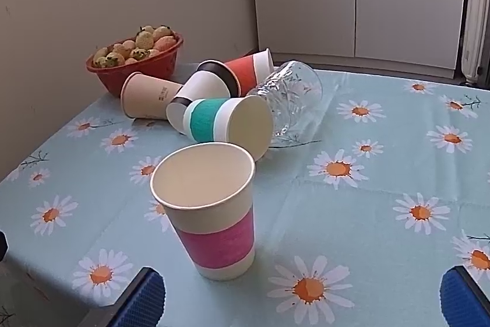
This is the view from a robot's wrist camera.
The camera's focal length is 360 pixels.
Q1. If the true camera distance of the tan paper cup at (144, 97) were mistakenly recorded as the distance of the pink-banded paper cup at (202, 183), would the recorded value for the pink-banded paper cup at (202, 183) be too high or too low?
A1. too high

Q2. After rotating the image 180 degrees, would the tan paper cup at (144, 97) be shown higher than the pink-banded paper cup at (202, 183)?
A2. no

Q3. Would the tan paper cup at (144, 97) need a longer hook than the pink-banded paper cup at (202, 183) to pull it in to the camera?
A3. yes

